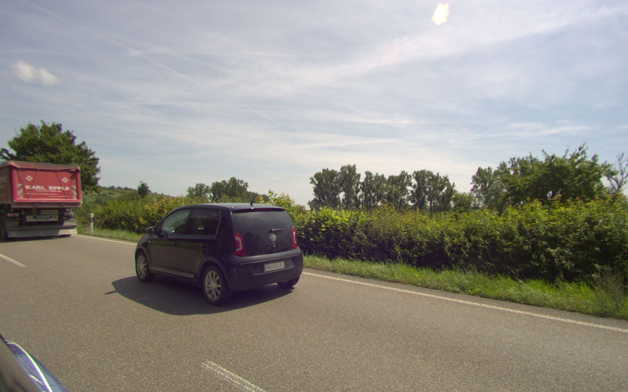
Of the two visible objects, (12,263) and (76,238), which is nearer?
(12,263)

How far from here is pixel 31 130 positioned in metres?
30.5

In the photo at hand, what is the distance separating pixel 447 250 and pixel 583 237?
2.58 m

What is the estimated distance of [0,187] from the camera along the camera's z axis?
14.6 m

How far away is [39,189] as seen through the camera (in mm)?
13020

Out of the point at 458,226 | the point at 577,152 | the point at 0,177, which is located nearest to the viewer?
the point at 458,226

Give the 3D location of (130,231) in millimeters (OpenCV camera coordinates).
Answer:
(-9978, 1881, 19027)

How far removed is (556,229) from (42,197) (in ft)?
52.9

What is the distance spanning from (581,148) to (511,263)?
2181 centimetres

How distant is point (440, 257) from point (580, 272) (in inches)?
107

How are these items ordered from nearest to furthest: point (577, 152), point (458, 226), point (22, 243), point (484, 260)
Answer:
point (484, 260) < point (458, 226) < point (22, 243) < point (577, 152)

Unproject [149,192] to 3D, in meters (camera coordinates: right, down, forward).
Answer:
(-29.49, -0.67, 62.79)

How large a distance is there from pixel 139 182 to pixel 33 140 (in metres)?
35.4

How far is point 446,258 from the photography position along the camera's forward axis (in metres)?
8.41

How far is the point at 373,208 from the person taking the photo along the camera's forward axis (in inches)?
435

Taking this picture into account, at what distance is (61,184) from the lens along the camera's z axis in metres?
13.6

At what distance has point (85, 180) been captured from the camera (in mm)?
14333

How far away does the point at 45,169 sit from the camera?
1332 centimetres

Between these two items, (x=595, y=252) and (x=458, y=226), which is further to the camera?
(x=458, y=226)

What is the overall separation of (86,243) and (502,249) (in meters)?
14.3

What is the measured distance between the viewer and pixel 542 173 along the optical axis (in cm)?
2310

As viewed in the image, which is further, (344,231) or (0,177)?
(0,177)

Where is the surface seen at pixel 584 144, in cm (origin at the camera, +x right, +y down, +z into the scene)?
(1812, -334, 2330)
